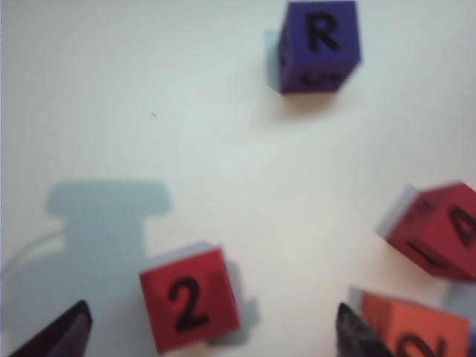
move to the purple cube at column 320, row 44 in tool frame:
right by 2.4 inches; up by 1.8 inches; forward by 7.5 inches
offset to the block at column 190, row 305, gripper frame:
left by 0.9 inches; down by 3.4 inches; forward by 3.1 inches
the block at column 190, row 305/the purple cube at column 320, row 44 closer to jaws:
the block
